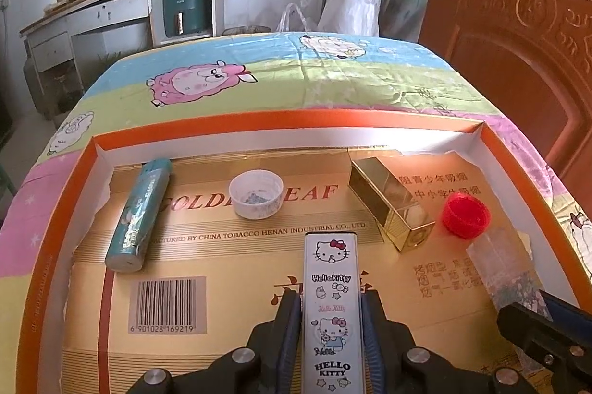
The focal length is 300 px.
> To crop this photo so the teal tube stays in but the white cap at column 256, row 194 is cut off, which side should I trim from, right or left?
right
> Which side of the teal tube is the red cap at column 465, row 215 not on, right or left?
left
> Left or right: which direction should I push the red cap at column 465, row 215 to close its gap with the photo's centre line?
left
